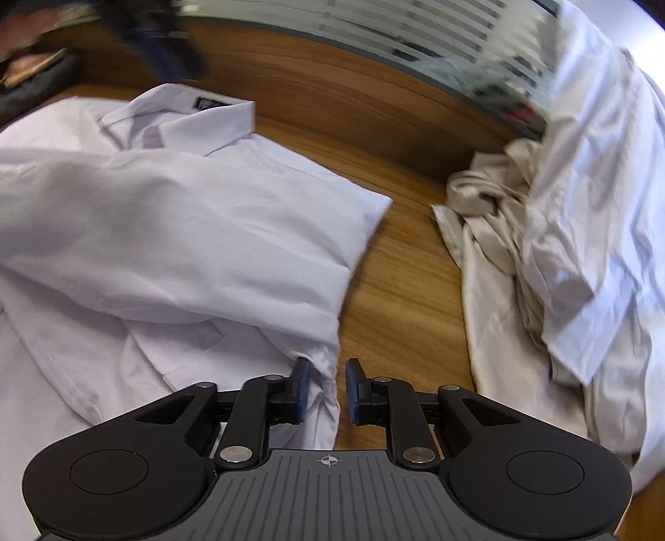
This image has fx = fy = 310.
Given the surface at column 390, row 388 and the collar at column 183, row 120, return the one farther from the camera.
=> the collar at column 183, row 120
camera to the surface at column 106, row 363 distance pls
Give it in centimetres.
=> 12.9 cm
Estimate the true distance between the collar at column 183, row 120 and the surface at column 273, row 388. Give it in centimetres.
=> 27.9 cm
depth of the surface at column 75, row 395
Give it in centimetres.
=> 11.1 cm
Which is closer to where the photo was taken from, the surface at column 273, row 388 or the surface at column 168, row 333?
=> the surface at column 273, row 388
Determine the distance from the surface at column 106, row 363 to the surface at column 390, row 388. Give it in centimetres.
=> 14.3 cm
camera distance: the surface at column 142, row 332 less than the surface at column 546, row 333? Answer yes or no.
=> yes
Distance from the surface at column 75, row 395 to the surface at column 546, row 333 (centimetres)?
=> 34.3 cm
